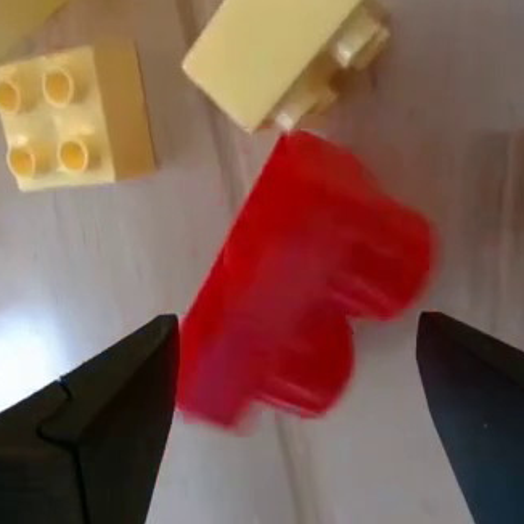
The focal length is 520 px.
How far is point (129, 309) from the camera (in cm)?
16.1
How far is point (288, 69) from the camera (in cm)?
9.2
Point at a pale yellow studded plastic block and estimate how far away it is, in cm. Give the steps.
Pixel: (68, 100)
Opposite edges: (6, 131), (143, 106)
Span in the image = √((143 − 6)² + (131 − 106)²) = 139 px
True span ≈ 3.5 cm
Depth = focal length × true span ÷ span in the image = 520 × 3.5 ÷ 139 = 13.1 cm
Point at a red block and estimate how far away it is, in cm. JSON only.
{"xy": [322, 262], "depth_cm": 10.3}
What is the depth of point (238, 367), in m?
0.110
